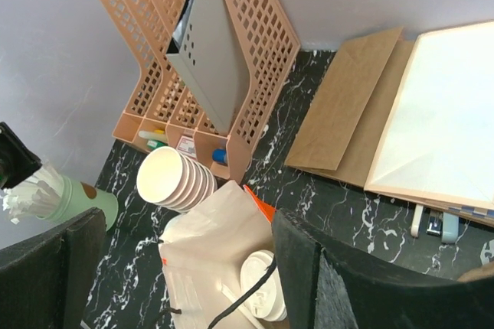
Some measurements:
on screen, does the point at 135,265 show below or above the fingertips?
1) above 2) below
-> 2) below
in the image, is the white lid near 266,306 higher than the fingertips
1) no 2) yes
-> 1) no
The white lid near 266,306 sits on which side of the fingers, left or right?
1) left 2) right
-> 2) right
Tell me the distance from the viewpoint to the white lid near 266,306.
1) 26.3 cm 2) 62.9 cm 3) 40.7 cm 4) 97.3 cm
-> 3) 40.7 cm
